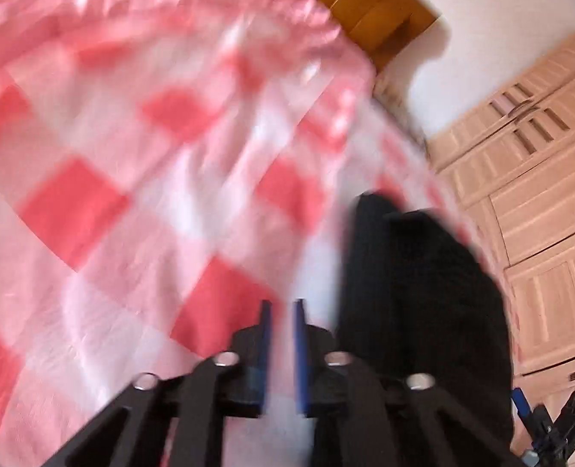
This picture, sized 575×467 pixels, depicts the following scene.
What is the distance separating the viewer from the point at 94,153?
12.5cm

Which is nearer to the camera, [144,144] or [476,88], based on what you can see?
[144,144]

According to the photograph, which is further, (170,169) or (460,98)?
(460,98)

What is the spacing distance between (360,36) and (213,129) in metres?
1.471

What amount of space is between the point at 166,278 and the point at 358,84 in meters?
0.970

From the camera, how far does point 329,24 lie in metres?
0.889

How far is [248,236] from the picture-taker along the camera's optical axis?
0.167m

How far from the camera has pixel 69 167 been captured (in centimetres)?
11.2

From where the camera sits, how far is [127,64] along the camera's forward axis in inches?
6.32

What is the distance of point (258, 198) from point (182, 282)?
8.2 cm

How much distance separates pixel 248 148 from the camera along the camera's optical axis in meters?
0.200

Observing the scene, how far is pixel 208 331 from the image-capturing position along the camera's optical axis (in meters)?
0.126

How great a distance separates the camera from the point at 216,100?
20.3 centimetres

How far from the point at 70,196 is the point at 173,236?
6.7cm

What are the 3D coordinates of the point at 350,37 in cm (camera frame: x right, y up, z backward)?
(35.3, 110.1, -115.4)

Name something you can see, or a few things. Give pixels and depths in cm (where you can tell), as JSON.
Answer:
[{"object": "tan padded headboard", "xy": [364, 9]}, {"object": "red-and-white checked bed sheet", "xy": [124, 202], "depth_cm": 12.8}, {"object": "pale pink wooden wardrobe", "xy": [552, 202]}, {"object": "black fleece pants", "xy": [419, 304]}]

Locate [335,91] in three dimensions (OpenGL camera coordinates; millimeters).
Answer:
(76, 224, -369)

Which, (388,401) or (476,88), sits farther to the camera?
(476,88)
